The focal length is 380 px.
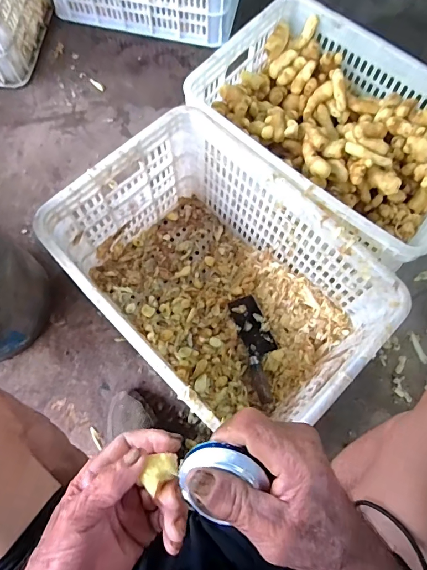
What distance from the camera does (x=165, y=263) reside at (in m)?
0.87

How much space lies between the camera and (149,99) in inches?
41.80

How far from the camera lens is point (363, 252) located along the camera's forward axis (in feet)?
1.95

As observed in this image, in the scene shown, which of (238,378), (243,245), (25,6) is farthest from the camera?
(25,6)

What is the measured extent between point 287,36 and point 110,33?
0.61 metres

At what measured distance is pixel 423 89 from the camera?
29.70 inches

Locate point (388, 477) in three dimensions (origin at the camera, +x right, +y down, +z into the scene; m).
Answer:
(0.189, 0.209, 0.407)

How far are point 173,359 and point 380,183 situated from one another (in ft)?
1.76

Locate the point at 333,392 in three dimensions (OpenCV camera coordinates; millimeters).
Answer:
(167, 150, 525)

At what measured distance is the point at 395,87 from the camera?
0.78 metres

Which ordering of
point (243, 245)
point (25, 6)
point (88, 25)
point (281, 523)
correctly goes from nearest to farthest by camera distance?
point (281, 523) → point (243, 245) → point (25, 6) → point (88, 25)

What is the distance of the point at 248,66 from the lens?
825mm

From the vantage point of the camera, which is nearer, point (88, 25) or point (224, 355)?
point (224, 355)

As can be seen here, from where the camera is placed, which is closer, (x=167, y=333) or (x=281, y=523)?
(x=281, y=523)

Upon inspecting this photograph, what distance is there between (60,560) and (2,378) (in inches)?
25.35

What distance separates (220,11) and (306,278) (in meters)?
0.78

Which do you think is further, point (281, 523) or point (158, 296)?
point (158, 296)

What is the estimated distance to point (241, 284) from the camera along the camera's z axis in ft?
2.74

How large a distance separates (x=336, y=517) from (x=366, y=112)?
0.80 metres

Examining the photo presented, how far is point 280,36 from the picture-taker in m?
0.80

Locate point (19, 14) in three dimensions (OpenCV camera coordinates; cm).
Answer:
(-51.0, -71.1, 98.7)

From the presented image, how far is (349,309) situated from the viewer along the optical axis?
746 mm

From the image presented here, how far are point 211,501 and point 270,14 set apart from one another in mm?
872
